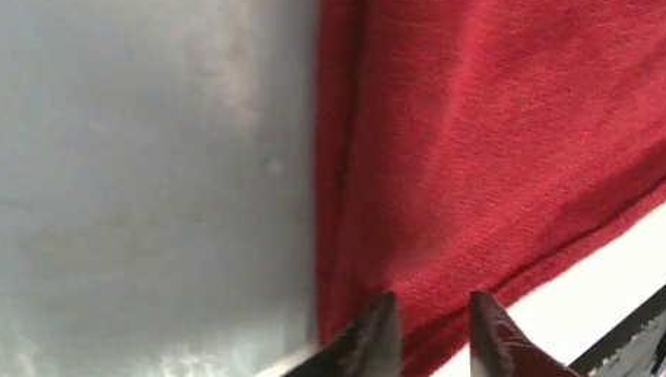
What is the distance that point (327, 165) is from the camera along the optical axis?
0.118 m

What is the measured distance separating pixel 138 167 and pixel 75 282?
20 millimetres

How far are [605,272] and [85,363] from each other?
0.220 meters

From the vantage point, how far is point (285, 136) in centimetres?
11.0

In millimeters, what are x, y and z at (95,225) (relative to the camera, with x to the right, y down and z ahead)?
(-33, 6, 96)

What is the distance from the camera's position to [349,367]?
0.095 meters

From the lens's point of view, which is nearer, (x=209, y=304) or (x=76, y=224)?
(x=76, y=224)

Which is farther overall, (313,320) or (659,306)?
(659,306)

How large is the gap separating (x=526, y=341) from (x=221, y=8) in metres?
0.071

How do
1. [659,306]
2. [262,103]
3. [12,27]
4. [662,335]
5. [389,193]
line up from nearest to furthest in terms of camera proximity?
[12,27], [262,103], [389,193], [659,306], [662,335]

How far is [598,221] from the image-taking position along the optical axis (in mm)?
204

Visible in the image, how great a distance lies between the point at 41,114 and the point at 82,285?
0.093 feet

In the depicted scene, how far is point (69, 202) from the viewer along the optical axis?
0.302 ft

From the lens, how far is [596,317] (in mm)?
288

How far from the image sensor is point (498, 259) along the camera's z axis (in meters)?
0.171

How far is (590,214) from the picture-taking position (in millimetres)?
199

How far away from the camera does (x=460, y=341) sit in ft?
0.566

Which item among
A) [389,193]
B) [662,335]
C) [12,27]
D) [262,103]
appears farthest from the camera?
[662,335]

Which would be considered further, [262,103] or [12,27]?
[262,103]

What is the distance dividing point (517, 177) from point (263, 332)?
2.88 inches

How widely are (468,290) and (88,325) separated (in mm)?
99

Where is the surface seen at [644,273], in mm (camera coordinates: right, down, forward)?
(162, 44, 305)

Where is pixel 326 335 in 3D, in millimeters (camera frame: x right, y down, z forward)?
(-1, 33, 140)
